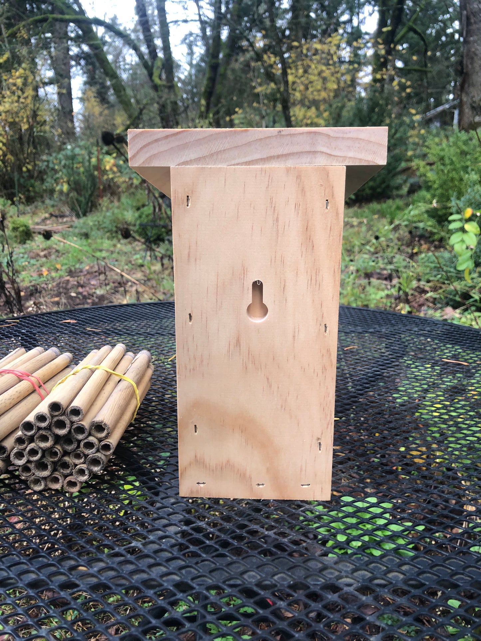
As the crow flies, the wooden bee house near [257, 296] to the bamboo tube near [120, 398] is 11cm.
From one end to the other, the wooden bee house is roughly 23cm.
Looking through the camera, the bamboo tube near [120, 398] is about 41cm away.
